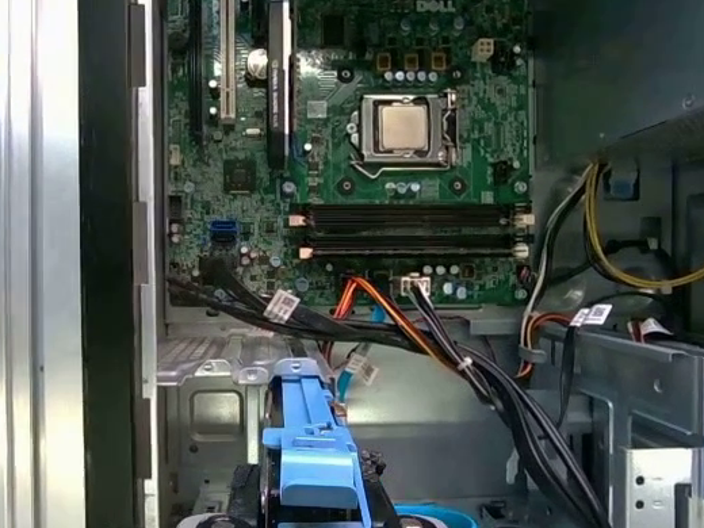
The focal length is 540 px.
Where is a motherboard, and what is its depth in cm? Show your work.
Pixel: (348, 84)
Opposite edges: (167, 126), (531, 126)
Size in the image = 531 - 167 = 364 px
True size: about 24.5 cm
Distance from the camera = focal length * true size / size in the image = 540 * 24.5 / 364 = 36.3 cm
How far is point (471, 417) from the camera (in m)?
0.381
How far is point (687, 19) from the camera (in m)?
0.234
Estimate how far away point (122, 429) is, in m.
0.201
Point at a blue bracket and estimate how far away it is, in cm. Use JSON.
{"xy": [321, 473], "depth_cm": 12.3}
